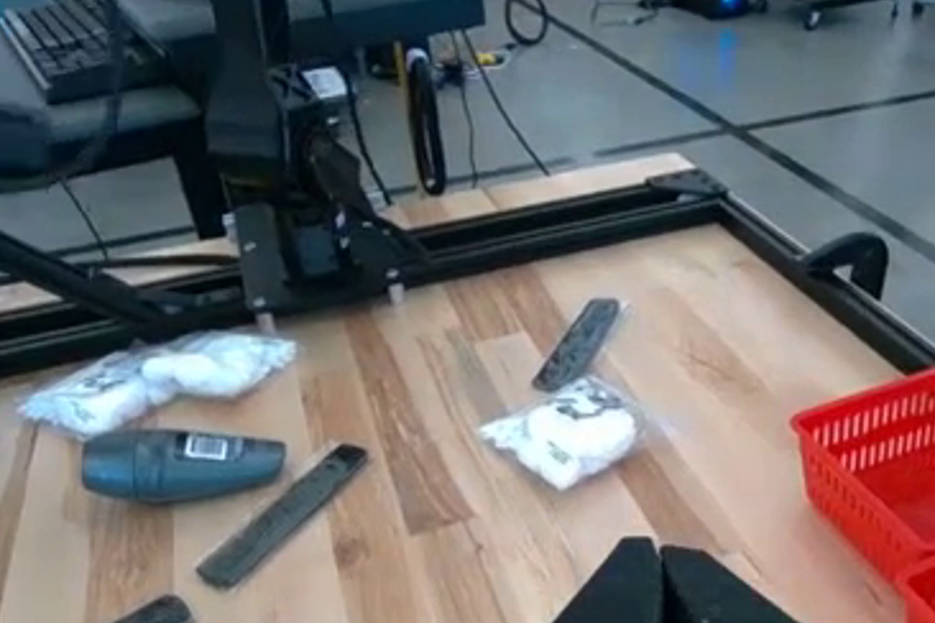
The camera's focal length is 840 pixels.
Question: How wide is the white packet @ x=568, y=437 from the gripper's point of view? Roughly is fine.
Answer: Measured across, the white packet @ x=568, y=437 comes to 3 in.

